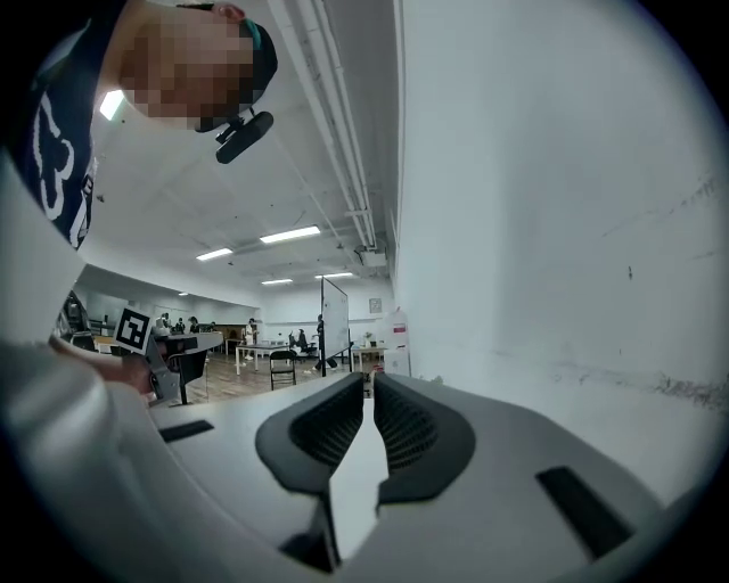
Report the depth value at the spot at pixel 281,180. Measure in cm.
roughly 243.6 centimeters
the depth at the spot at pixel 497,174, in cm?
roughly 19.3 centimeters
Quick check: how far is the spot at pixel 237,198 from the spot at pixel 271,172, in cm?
roughly 107.4 centimeters
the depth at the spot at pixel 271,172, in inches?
roughly 88.1 inches
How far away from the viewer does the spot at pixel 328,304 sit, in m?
roughly 1.896 meters
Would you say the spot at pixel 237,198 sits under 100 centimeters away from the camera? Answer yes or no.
no
